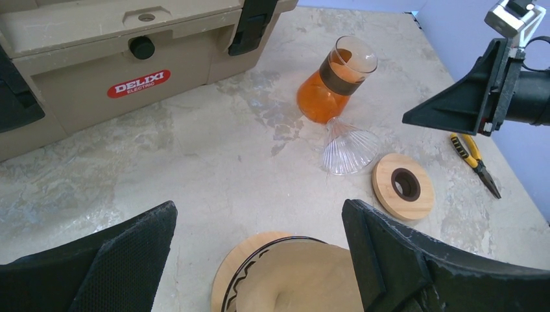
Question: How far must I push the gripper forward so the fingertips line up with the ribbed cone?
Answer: 258 mm

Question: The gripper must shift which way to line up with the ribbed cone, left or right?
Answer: Right

